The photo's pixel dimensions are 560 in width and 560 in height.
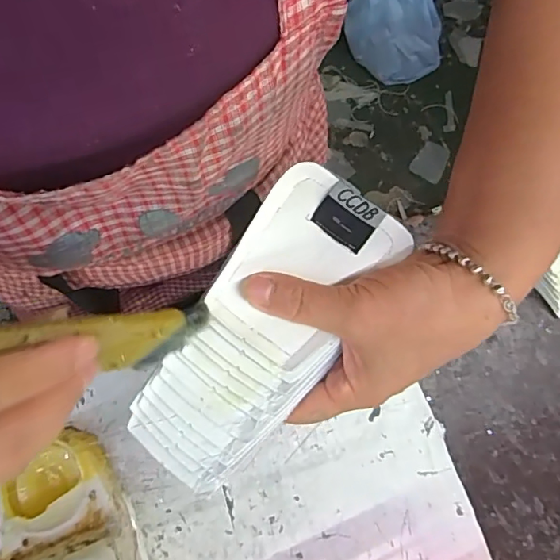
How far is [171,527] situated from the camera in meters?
0.46

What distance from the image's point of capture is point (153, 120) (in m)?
0.20

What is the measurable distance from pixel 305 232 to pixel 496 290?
102mm

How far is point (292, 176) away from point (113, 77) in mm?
130

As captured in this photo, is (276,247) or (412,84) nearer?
(276,247)

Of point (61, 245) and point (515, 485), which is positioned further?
point (515, 485)

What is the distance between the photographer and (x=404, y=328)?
0.24 metres

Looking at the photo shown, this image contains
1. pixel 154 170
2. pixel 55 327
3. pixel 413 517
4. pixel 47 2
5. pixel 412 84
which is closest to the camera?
pixel 47 2

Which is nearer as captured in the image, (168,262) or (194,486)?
(194,486)

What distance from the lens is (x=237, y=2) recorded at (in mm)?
180

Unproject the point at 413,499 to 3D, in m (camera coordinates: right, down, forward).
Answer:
(0.121, 0.199, 0.486)

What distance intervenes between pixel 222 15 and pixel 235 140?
6.0cm

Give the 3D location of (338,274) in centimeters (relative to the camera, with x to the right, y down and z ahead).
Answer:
(3.1, -0.4, 28.0)

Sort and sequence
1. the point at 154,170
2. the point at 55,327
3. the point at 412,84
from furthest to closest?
the point at 412,84 > the point at 154,170 > the point at 55,327

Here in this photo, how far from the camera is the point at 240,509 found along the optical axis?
18.61 inches

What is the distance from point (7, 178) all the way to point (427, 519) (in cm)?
45.5

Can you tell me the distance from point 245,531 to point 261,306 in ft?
0.97

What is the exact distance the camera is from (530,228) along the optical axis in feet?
0.79

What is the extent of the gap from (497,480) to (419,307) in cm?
37.0

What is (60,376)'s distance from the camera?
0.19 m

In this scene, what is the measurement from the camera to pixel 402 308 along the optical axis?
23.7 cm

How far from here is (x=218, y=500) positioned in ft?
1.55

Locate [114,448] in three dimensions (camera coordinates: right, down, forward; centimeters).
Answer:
(-15.6, 15.6, 47.2)
